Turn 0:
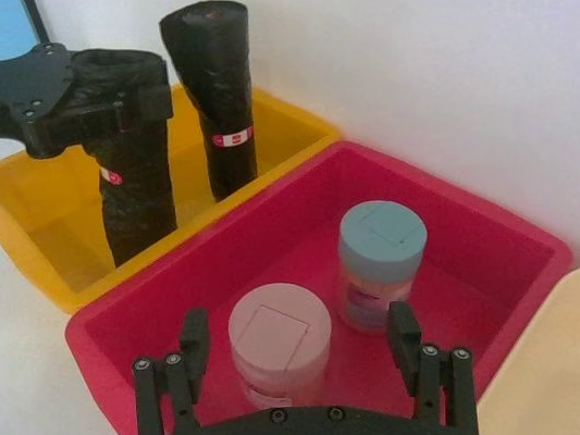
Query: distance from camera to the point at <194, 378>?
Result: 0.145 metres.
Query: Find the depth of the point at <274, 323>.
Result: 0.203 metres.
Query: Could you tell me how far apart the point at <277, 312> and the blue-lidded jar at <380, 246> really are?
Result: 0.070 metres.
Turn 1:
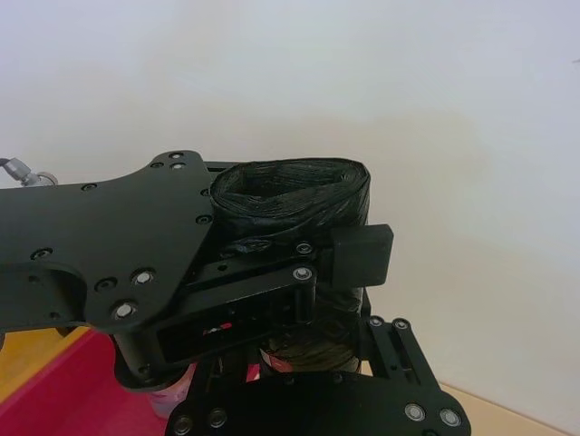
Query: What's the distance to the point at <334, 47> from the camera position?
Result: 0.221 metres.
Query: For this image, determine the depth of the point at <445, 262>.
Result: 0.263 metres.
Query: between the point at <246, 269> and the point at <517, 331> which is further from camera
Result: The point at <517, 331>.
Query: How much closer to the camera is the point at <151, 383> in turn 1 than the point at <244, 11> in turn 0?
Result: 0.179 metres.
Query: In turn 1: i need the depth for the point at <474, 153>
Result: 0.219 metres.
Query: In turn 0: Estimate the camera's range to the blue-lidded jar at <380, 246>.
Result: 0.237 metres.
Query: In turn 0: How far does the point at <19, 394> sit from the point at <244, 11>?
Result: 0.283 metres.
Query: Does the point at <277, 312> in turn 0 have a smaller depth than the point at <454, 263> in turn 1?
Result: Yes.
